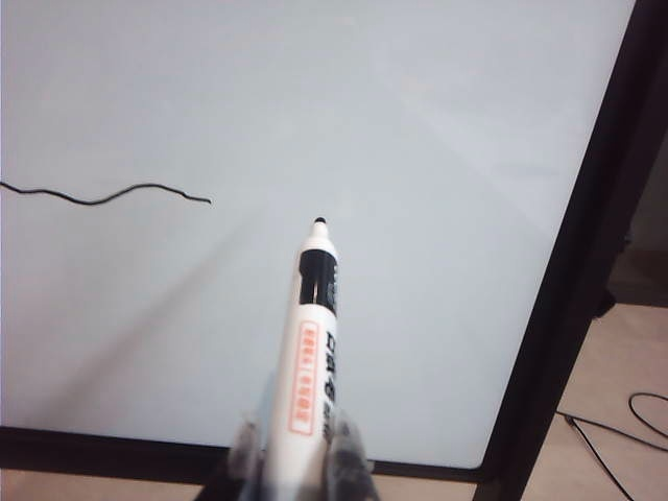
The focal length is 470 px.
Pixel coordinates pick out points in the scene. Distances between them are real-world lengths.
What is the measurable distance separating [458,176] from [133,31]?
216mm

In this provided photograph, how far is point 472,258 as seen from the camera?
331 millimetres

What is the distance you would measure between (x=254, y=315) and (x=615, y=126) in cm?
26.8

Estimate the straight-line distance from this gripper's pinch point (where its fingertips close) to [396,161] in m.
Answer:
0.235

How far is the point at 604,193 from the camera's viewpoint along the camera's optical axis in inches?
11.80

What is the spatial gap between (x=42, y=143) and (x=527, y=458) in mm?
423

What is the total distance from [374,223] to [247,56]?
5.15 inches

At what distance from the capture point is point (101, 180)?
0.313 meters

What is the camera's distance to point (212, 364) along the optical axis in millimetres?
368

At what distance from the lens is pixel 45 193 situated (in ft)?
1.039

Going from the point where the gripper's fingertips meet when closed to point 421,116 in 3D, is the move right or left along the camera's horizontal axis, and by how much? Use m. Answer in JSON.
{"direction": "right", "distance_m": 0.059}

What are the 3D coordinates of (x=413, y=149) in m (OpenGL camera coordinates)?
(0.047, 0.063, -0.303)

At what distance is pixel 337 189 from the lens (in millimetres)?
314

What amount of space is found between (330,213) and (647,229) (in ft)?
8.149

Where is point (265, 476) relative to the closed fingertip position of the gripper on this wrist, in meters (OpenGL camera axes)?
(-0.006, -0.010, -0.002)

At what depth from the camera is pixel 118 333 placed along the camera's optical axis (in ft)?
1.173

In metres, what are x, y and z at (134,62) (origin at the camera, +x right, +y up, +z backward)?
(-0.123, 0.112, -0.286)

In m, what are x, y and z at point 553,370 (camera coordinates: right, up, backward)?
(0.157, -0.089, -0.351)

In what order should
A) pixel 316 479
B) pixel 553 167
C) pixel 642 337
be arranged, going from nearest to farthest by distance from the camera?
pixel 316 479, pixel 553 167, pixel 642 337

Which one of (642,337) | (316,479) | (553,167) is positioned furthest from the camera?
(642,337)

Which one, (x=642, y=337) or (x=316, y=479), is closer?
(x=316, y=479)

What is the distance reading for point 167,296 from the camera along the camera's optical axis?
34.6cm

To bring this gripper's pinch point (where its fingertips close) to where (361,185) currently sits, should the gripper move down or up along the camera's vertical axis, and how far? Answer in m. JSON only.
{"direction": "up", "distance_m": 0.079}

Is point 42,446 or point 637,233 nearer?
point 42,446

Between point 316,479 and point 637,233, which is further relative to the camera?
point 637,233

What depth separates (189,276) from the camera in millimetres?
339

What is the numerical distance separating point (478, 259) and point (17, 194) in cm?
31.5
